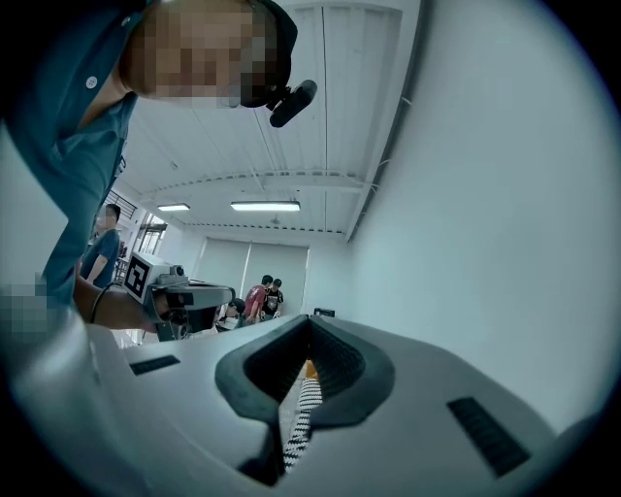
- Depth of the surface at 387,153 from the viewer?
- I'd say 130.1 centimeters.
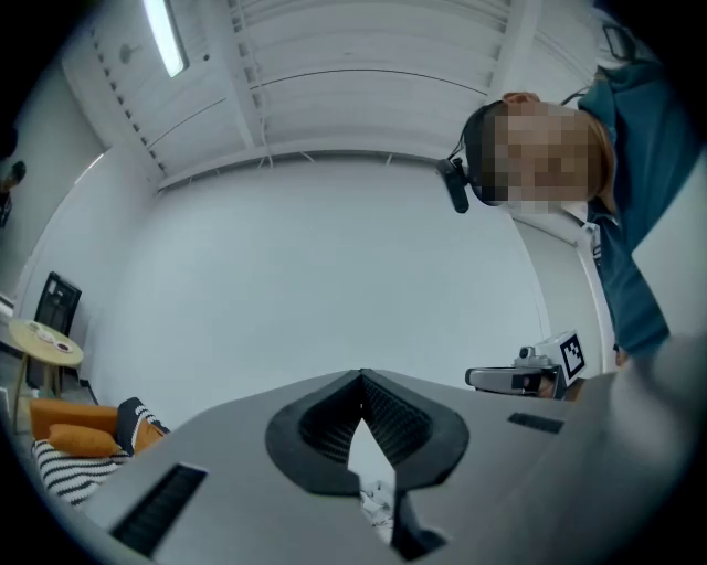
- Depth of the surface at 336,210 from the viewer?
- I'd say 89.3 centimeters.
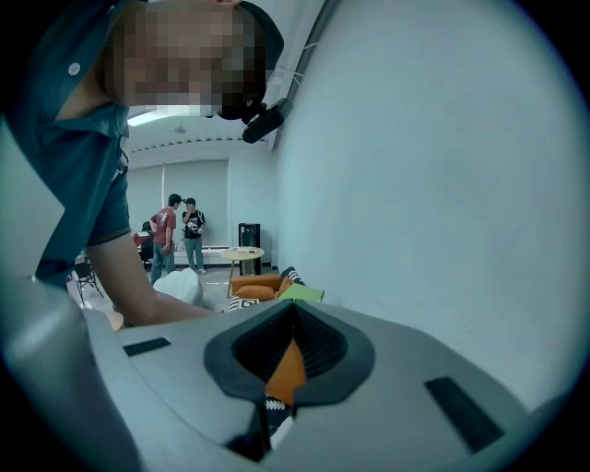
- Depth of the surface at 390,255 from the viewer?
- I'd say 38.9 centimeters.
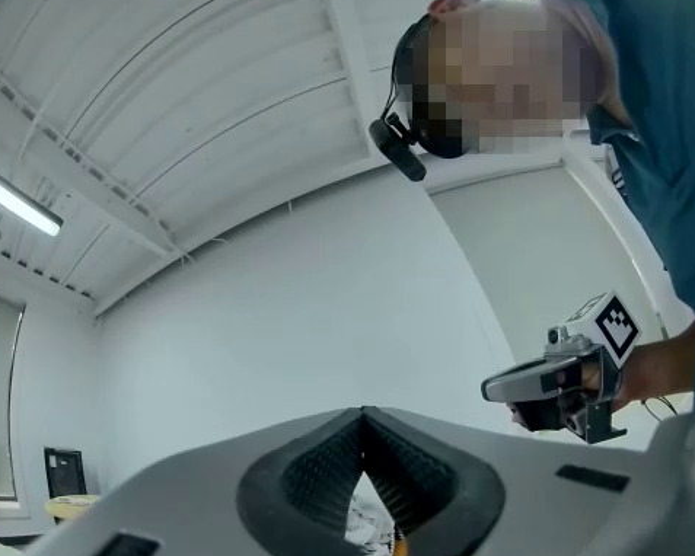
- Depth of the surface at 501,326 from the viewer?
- I'd say 100.4 centimeters.
